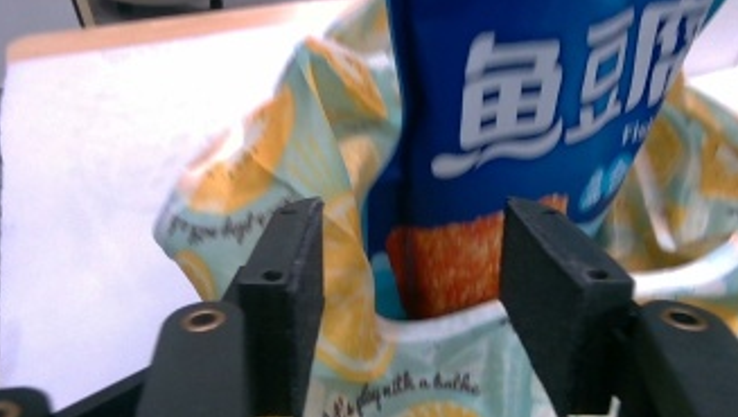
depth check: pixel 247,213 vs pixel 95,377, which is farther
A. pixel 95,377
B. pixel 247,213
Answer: A. pixel 95,377
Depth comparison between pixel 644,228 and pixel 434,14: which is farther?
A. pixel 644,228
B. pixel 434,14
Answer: A. pixel 644,228
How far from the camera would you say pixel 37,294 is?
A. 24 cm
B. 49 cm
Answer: A. 24 cm
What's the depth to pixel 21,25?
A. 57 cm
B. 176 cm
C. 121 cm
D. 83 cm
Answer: C. 121 cm
